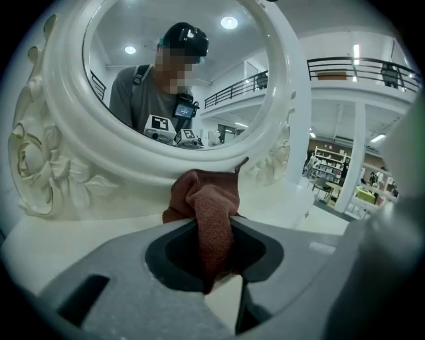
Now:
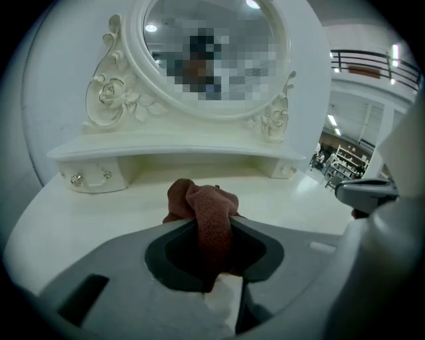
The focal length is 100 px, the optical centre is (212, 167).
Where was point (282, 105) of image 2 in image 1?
[284, 136]
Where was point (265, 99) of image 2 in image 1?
[272, 136]
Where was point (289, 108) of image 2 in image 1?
[289, 137]
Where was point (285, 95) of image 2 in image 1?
[287, 124]
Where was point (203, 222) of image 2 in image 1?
on the gripper
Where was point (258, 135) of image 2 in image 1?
[263, 180]
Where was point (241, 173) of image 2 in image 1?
hidden
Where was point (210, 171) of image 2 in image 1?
hidden
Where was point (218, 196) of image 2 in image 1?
on the gripper
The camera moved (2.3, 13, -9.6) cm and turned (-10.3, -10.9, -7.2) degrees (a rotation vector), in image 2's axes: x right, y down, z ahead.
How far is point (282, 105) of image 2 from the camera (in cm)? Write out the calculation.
In image 1: (284, 136)
Lens distortion: too large to triangulate
Depth ≈ 30.1 cm
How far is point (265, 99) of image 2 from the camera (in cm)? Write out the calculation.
In image 1: (272, 136)
Lens distortion: too large to triangulate
Depth ≈ 26.8 cm
